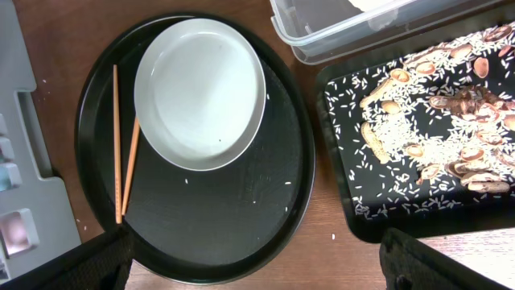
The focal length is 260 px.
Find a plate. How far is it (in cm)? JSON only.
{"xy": [201, 93], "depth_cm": 34.4}
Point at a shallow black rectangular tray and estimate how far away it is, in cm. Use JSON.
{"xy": [472, 217], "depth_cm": 25.4}
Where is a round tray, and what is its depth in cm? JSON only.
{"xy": [212, 221], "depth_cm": 36.0}
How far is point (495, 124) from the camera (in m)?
0.250
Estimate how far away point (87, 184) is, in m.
0.407
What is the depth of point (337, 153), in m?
0.300
